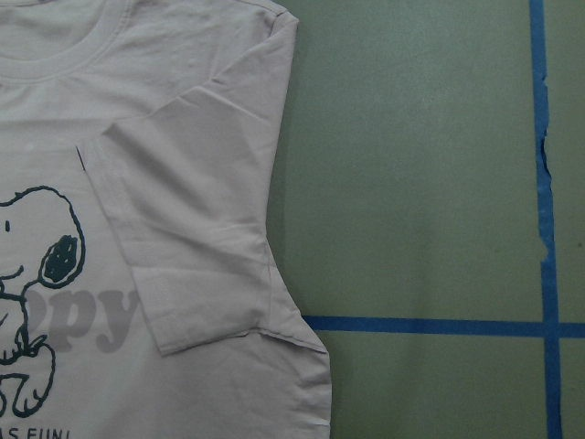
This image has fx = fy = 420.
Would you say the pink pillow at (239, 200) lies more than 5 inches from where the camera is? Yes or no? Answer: I'd need a view that shows the pink pillow, and this one doesn't.
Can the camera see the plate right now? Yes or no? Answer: no
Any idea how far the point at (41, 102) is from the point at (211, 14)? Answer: About 6.0 inches.
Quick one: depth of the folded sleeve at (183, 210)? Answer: The camera is 12.3 inches from the folded sleeve at (183, 210).
